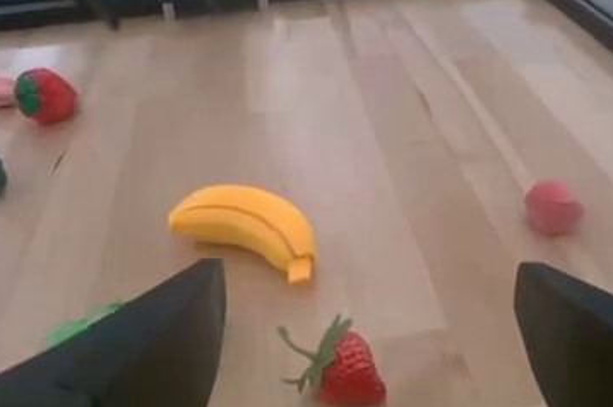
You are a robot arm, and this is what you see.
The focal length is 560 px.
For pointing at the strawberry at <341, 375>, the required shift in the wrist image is down.
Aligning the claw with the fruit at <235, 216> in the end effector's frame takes 59 mm to the left and 63 mm down.
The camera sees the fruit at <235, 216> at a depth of 322 mm.
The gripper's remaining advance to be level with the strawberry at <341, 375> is 107 mm.
